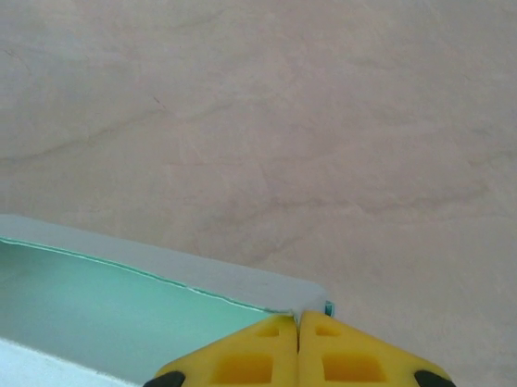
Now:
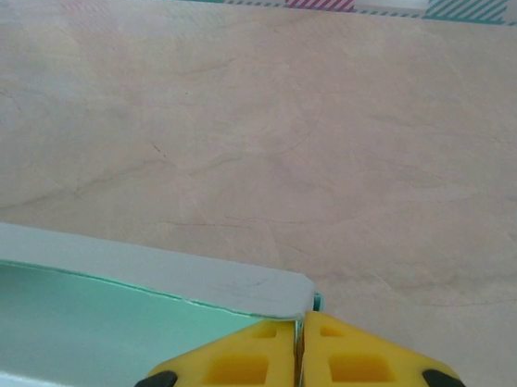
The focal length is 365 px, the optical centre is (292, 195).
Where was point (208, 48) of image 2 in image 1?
[198, 1]
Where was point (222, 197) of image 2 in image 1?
[217, 140]
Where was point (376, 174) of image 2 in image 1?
[354, 114]
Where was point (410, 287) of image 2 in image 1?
[379, 209]
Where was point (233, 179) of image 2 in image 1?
[225, 123]
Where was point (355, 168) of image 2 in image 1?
[335, 110]
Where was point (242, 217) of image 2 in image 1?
[234, 156]
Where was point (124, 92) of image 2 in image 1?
[122, 48]
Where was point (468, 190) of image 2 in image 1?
[436, 125]
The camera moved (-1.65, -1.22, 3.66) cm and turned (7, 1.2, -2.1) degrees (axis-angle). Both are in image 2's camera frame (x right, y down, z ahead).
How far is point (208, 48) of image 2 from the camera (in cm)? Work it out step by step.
Match in image 1: (198, 1)
Lens distortion: small
Corrected for the turn = (198, 1) rotated by (-7, -1.2, 2.1) degrees = (201, 51)
Shift in x = 201 - 208 = -7 px, too small to triangulate
Estimated depth ≈ 38.9 cm
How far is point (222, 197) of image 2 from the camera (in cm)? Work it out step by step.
Match in image 1: (217, 140)
Lens distortion: small
Corrected for the turn = (217, 140) rotated by (-7, -1.2, 2.1) degrees = (211, 182)
Shift in y = 182 - 197 = -15 px
Pixels from centre = 182 - 195 = -13 px
Depth = (focal length · move down - pixels from centre · move ahead) / shift = (365 · (-1.22) - (-13) · 3.66) / (-15) = (-445.3 - (-47.58)) / (-15) = -397.72 / (-15) = 26.5 cm
